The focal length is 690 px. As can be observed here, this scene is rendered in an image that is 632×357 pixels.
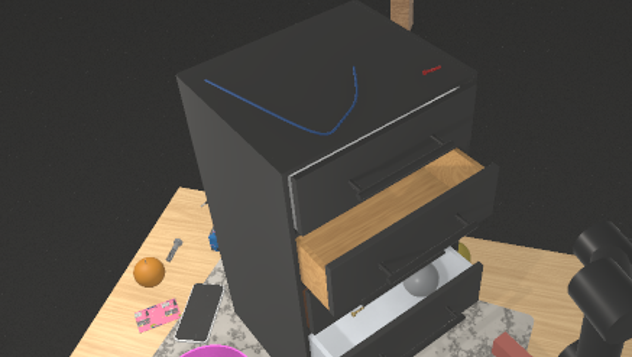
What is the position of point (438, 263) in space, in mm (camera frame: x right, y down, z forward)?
(228, 158, 1264)

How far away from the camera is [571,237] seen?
255.8 centimetres

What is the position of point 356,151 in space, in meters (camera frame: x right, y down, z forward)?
(0.052, -0.035, 0.881)

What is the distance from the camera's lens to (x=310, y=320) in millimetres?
1047

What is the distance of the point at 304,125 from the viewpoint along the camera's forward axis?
2.970 ft

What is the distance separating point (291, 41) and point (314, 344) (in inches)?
18.81

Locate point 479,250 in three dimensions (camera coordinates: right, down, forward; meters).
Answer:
(0.354, 0.156, 1.472)

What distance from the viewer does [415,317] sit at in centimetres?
110.8

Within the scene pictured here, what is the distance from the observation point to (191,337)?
1354 mm

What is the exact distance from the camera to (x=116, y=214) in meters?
2.82

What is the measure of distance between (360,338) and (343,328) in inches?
1.46

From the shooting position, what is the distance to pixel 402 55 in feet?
3.31

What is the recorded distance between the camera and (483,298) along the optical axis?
1.38m

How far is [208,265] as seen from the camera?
1497mm
